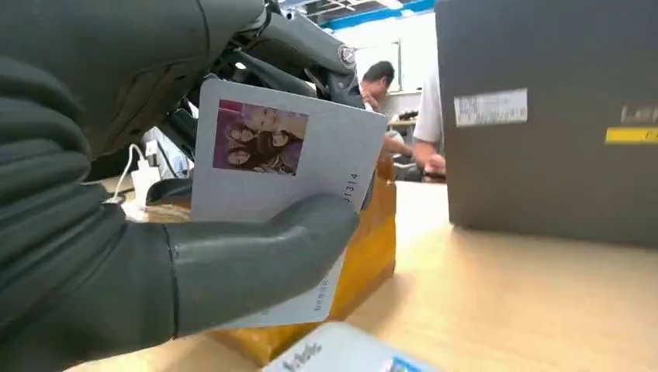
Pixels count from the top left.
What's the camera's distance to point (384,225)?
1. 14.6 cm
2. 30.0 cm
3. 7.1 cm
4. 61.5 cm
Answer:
2
